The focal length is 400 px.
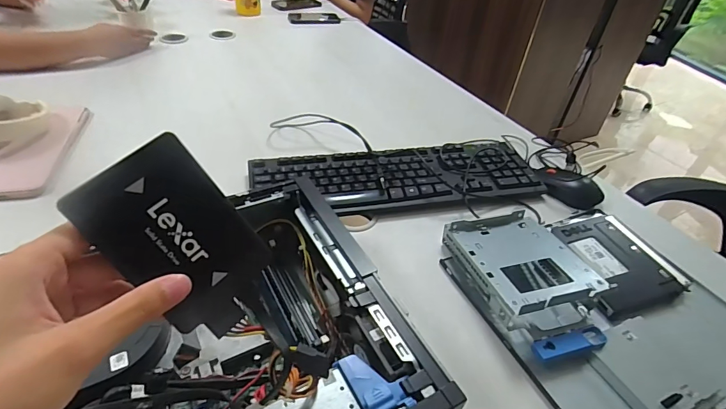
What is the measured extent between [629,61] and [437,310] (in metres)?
2.578

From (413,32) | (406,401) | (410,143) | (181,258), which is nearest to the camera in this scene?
(181,258)

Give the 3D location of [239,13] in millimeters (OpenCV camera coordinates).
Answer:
(-375, -584, 1228)

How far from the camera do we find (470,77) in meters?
2.132

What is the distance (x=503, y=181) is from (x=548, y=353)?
29.1cm

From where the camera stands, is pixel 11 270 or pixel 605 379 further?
pixel 605 379

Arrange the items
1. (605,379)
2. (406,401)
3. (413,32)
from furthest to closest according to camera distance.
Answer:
1. (413,32)
2. (605,379)
3. (406,401)

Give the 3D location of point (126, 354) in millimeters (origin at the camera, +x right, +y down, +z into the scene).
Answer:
(-184, 117, 314)

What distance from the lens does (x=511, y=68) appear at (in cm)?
187.0

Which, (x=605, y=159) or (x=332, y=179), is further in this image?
(x=605, y=159)

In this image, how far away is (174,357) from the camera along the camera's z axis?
0.352 m

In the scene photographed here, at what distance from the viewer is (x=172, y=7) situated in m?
1.220

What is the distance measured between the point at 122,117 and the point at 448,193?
1.955ft

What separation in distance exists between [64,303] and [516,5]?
2.044 m

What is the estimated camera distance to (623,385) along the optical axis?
39.6cm

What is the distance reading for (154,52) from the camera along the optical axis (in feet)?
3.225

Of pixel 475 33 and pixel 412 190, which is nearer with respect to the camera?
pixel 412 190

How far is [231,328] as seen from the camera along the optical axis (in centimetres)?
25.2

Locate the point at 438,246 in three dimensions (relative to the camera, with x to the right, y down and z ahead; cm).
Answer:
(10.2, 5.6, 54.1)

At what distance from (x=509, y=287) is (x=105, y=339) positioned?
36.9cm

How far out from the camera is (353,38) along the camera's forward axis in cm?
113.4

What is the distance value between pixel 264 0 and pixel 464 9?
1.162m

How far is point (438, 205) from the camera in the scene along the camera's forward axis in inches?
23.36
